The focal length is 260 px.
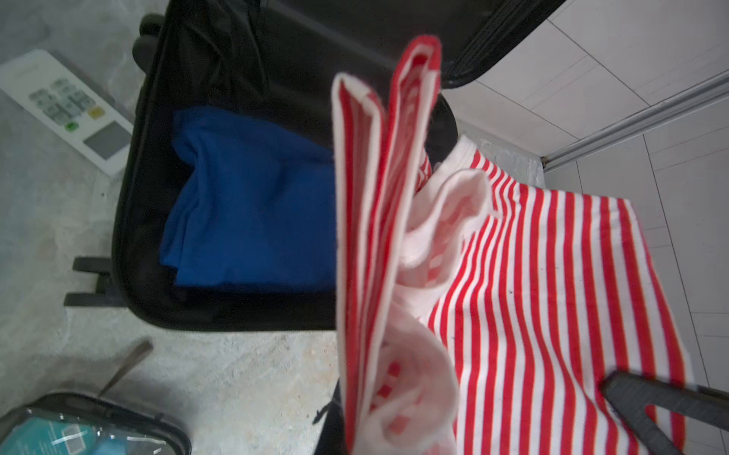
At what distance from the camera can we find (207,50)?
0.27 m

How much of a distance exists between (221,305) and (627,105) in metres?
0.83

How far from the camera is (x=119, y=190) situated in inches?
10.91

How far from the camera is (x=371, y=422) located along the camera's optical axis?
0.07 metres

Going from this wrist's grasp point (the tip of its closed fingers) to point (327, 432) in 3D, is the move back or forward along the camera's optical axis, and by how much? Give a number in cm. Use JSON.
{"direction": "back", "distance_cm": 2.8}

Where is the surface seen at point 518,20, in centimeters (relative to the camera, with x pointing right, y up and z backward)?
(19.3, 24.0, -30.1)

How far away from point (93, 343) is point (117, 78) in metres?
0.28

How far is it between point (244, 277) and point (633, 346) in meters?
0.29

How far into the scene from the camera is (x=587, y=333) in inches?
6.41

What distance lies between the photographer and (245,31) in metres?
0.29

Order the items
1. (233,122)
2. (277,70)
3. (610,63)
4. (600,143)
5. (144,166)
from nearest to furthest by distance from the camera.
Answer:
(144,166) → (233,122) → (277,70) → (610,63) → (600,143)

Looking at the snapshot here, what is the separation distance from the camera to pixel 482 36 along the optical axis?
1.056 feet

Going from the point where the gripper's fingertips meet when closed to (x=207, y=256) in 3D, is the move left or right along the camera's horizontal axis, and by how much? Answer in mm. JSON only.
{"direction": "left", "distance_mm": 129}

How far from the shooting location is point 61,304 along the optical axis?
24.2 cm

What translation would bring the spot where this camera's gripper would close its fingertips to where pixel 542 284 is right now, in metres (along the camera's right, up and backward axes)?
(0.131, 0.020, -0.083)

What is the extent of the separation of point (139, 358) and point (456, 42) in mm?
502

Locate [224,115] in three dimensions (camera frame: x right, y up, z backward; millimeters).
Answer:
(-137, 120, -268)

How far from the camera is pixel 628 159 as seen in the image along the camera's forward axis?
1.984ft

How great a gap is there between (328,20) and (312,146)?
5.22 inches

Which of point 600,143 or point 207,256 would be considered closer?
point 207,256

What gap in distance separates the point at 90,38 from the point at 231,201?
0.875ft

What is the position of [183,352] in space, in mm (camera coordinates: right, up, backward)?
(-184, -116, -274)

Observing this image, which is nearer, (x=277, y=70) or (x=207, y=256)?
(x=207, y=256)

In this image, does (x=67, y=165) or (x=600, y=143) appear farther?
(x=600, y=143)

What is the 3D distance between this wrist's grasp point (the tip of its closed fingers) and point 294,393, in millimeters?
263

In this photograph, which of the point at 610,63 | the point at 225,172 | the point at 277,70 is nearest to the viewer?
the point at 225,172

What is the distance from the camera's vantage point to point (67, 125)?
257 millimetres
